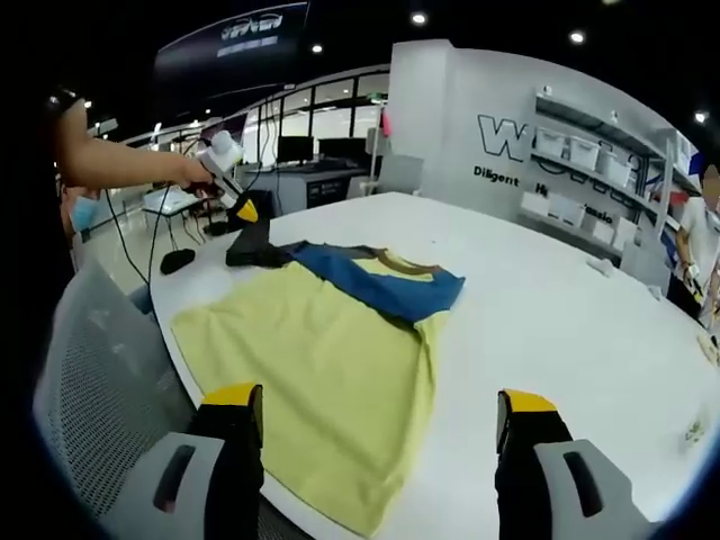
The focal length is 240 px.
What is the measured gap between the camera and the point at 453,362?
26.2 centimetres

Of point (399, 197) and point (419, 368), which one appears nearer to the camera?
point (419, 368)

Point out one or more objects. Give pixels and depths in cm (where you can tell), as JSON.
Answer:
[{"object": "dark grey cloth", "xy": [255, 245], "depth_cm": 42.9}, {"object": "grey mesh chair", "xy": [90, 372]}]

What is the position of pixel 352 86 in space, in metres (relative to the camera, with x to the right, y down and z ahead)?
(-0.339, -3.268, 2.973)

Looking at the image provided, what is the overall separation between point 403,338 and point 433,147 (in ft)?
8.533

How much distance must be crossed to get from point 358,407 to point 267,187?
2.702 metres

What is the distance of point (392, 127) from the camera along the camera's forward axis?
238.2 centimetres

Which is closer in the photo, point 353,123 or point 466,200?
point 466,200

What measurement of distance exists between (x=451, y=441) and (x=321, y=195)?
240.4cm

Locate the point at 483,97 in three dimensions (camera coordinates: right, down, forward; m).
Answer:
(1.233, -2.057, 1.844)

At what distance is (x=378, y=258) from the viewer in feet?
1.584

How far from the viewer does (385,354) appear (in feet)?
0.885

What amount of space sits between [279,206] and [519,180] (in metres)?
2.638

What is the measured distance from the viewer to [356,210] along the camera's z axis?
2.704 ft

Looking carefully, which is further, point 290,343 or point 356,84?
point 356,84

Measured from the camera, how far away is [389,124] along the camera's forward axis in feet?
7.654

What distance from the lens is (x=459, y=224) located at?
78.8cm

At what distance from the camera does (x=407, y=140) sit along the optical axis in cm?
236.6
